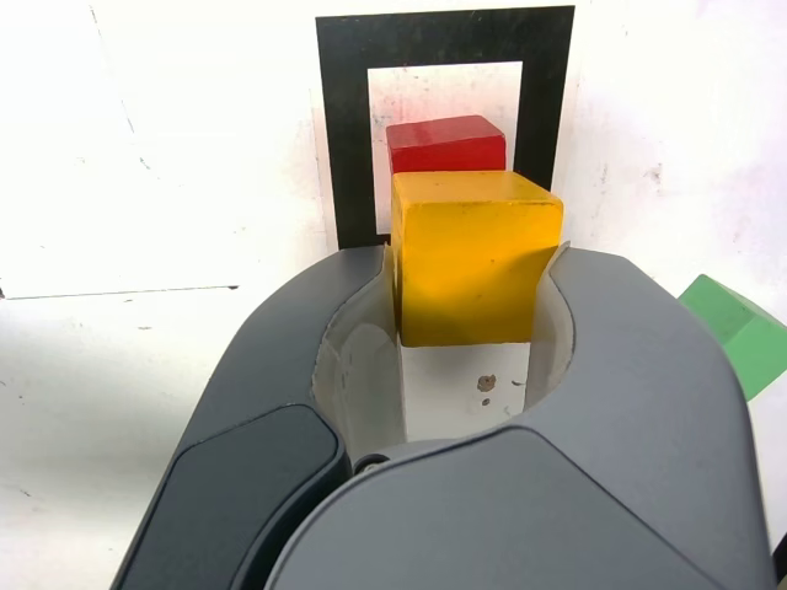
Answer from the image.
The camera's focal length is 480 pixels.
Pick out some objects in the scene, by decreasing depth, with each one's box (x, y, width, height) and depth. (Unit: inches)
- green block: [679, 275, 108, 126]; 8.6 in
- red block: [386, 116, 119, 59]; 6.4 in

